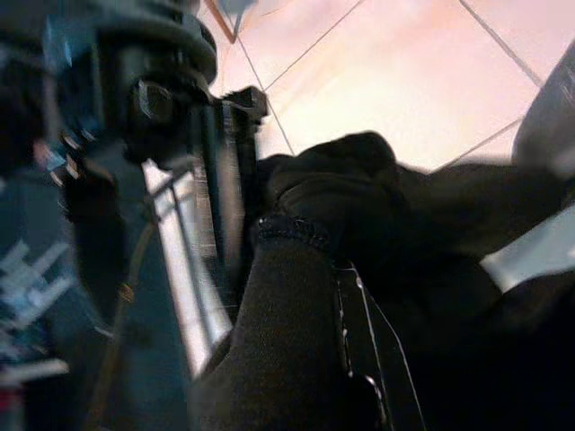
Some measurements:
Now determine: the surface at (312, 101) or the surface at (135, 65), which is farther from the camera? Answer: The more distant is the surface at (312, 101).
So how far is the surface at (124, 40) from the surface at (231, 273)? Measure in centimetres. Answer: ~9.6 cm
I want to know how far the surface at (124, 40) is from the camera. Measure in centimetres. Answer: Somewhere near 13.4 cm.
